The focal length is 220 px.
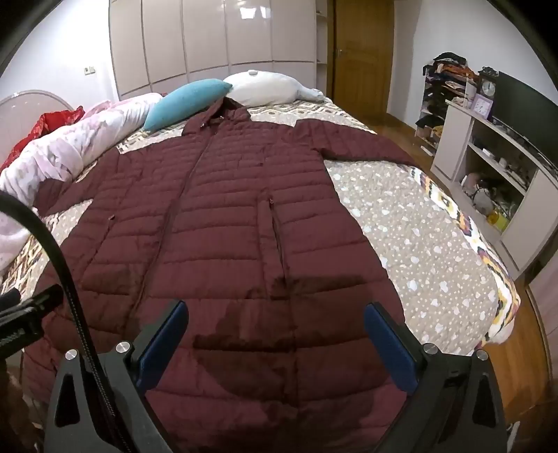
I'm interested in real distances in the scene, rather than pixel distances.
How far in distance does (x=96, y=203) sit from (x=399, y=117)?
3350 mm

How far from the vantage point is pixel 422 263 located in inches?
9.20

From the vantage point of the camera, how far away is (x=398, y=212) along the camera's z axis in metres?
0.299

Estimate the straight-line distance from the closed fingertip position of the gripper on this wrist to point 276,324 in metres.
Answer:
0.060

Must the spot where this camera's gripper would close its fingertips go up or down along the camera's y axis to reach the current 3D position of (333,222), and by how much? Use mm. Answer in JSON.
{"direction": "up", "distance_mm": 58}

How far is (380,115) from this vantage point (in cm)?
252.0

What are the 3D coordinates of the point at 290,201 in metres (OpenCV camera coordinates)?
(0.021, -0.054, 0.292)

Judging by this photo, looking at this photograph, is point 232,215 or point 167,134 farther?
point 167,134

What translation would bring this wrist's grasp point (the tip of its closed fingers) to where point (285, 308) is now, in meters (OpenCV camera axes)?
(0.008, 0.025, 0.058)

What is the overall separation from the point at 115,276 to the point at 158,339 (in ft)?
0.685

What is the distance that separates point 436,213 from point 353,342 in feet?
0.939

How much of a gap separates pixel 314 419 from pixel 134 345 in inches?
5.84

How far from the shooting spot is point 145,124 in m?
0.711

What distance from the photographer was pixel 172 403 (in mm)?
130

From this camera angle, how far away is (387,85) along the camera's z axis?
84.59 inches

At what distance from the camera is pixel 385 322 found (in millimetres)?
84

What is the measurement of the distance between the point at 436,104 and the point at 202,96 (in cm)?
206.8

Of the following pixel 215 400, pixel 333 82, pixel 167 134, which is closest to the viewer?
pixel 215 400

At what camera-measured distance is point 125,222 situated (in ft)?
0.948

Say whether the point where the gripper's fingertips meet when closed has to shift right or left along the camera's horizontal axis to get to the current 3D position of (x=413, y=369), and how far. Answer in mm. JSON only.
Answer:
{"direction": "right", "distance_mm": 49}

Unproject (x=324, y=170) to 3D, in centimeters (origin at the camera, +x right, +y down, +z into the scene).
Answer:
(8.4, -11.8, 34.2)

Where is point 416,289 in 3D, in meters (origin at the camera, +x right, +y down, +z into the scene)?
(0.168, 0.059, 0.210)

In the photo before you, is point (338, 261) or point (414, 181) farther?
point (414, 181)

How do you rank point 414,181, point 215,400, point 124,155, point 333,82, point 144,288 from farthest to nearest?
1. point 333,82
2. point 124,155
3. point 414,181
4. point 144,288
5. point 215,400

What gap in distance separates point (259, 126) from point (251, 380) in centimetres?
56.5

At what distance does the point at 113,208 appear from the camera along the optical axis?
1.051 feet

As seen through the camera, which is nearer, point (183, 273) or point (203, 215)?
point (183, 273)
